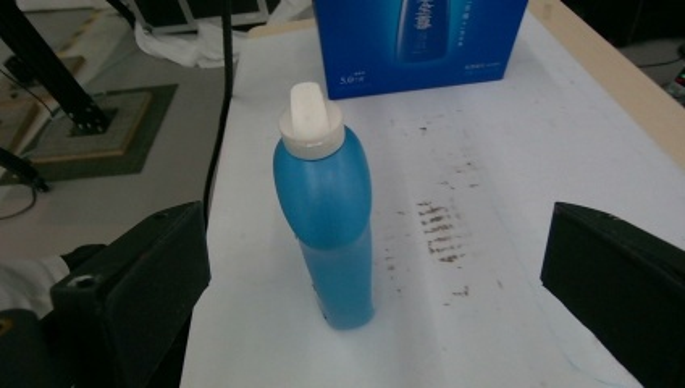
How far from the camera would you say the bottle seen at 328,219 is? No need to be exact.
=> The bottle seen at 328,219 sits about 0.18 metres away.
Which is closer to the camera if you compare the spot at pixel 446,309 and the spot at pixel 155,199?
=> The spot at pixel 446,309.
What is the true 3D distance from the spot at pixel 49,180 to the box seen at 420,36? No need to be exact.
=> The distance is about 1.59 metres.
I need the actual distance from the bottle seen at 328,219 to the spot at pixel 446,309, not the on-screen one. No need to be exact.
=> About 0.17 metres apart.
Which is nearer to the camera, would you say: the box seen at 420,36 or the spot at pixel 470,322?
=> Closer: the spot at pixel 470,322
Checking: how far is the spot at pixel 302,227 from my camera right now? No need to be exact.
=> Estimated at 0.18 metres.
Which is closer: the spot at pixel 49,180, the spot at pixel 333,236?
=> The spot at pixel 333,236, I think.
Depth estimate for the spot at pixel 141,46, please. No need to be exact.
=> Maybe 1.93 metres.
